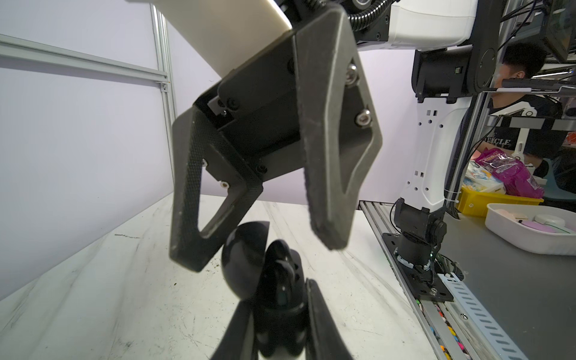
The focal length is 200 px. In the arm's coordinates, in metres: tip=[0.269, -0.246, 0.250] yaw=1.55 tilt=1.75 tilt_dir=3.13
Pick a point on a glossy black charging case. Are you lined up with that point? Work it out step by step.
Glossy black charging case: at (280, 280)
Spot straight below the gripper: (283, 291)
Error right in the image ≈ -0.002 m
Error up in the image ≈ -0.013 m (measured parallel to the ground, though from here the point appears above the landing spot)
Image right, in the arm's axes = (cos(yaw), sin(yaw)) = (cos(1.55), sin(1.55)) = (0.021, 1.000)
Image up, in the arm's axes = (-sin(yaw), cos(yaw)) = (-1.000, 0.021)
Move = error right × image right + error up × image up = -0.002 × (0.021, 1.000) + (-0.013) × (-1.000, 0.021) = (0.013, -0.002) m
New position = tip + move = (0.269, -0.246) + (0.013, -0.002) = (0.282, -0.248) m
Distance to move = √(0.013² + (-0.002)²) = 0.013 m
Lined up (within 0.02 m)? 0.013 < 0.02, so yes
